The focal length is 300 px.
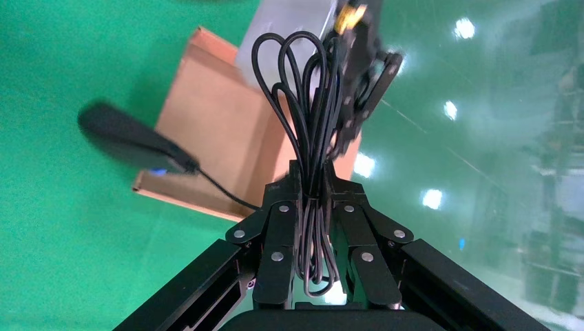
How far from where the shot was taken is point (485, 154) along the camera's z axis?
1.03m

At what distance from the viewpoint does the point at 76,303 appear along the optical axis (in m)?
0.38

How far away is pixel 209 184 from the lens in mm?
468

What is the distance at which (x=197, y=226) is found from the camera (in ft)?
1.52

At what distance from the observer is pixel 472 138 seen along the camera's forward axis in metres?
0.98

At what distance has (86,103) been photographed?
0.38 m

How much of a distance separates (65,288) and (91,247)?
0.06 metres

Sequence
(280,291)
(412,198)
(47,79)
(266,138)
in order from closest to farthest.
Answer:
(280,291)
(47,79)
(266,138)
(412,198)

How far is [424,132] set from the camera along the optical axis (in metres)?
0.82

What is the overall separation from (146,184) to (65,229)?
0.11 metres

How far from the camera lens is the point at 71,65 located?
1.212ft

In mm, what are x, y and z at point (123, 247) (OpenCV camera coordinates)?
(-232, 107, 407)

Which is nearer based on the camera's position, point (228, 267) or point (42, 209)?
point (228, 267)

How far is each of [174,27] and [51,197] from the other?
28.0 centimetres

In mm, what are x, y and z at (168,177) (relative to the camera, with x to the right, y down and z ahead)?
(-182, 13, 433)

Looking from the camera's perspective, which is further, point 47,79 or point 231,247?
point 47,79

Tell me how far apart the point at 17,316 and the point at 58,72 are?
0.29 m

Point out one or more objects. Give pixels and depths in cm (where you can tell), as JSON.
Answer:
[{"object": "mouse", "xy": [127, 137]}, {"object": "box", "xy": [227, 130], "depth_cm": 48.4}]
